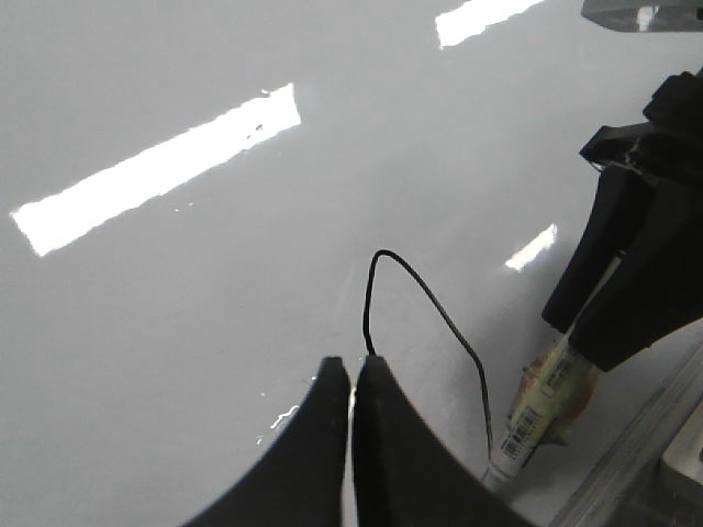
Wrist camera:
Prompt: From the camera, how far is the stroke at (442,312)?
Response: 273 mm

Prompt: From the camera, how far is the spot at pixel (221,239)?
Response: 254 mm

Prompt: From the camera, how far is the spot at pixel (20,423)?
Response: 202 mm

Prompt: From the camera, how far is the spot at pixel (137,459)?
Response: 208 mm

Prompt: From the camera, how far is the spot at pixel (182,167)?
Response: 263 mm

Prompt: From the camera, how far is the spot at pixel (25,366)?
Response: 209 mm

